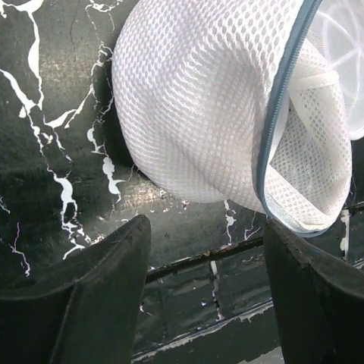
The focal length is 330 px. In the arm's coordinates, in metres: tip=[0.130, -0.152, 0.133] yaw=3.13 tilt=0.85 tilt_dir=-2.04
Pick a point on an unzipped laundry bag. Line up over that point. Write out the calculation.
Unzipped laundry bag: at (195, 98)
Spot straight below the gripper: (137, 189)
Error right in the picture ~ 0.005 m
Error up in the picture ~ 0.059 m
Picture right, in the arm's axes = (cos(yaw), sin(yaw)) = (cos(3.13), sin(3.13)) = (-1.000, 0.012)
Picture up, in the arm's axes = (-sin(yaw), cos(yaw)) = (-0.012, -1.000)
Move = error right * picture right + error up * picture up = 0.005 * (-1.000, 0.012) + 0.059 * (-0.012, -1.000) = (-0.006, -0.059) m
Target = tip + move = (0.130, -0.152) + (-0.006, -0.059) = (0.124, -0.211) m
Length of the move = sqrt((-0.006)**2 + (-0.059)**2) = 0.059 m
Lined up already (within 0.02 m)? 0.059 >= 0.02, so no
